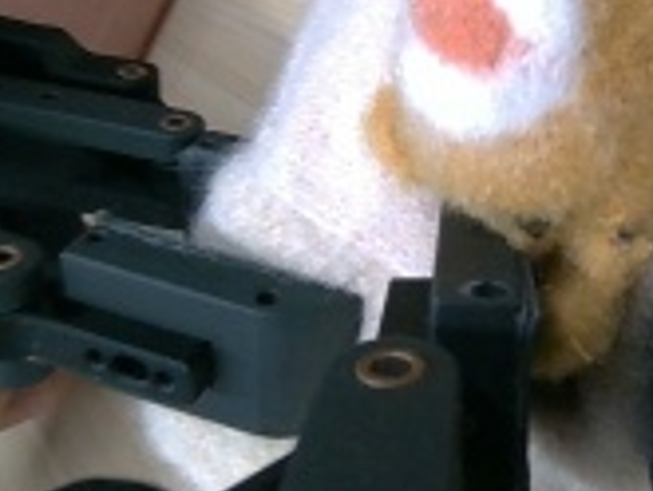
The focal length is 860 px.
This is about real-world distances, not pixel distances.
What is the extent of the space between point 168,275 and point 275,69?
0.099 m

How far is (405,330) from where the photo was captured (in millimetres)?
82

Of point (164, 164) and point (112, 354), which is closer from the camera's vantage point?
point (112, 354)

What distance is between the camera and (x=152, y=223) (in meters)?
0.164

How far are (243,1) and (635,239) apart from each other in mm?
175

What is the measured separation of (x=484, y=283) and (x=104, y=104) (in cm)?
11.0

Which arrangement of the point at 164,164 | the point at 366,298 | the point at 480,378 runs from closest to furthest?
the point at 480,378
the point at 366,298
the point at 164,164

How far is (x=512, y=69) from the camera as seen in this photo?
0.079 metres

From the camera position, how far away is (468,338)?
0.242ft

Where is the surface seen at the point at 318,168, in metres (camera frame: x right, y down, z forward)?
(-0.001, -0.010, 0.112)

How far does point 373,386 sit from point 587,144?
3.0cm

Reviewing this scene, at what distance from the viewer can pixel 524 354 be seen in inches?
2.89

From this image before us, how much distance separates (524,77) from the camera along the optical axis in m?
0.078

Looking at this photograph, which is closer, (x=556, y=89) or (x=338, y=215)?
(x=556, y=89)

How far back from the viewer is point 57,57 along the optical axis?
0.585 ft

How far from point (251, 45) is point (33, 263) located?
0.366 feet

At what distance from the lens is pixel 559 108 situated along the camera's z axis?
0.077 m

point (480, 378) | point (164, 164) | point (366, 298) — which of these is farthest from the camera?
point (164, 164)

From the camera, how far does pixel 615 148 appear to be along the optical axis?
7.6 centimetres

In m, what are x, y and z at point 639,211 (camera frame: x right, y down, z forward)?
(0.030, -0.003, 0.079)

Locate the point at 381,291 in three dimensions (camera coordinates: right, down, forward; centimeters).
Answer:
(0.7, 0.5, 10.6)

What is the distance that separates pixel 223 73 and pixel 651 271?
0.556 feet

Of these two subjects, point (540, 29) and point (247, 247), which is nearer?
point (540, 29)
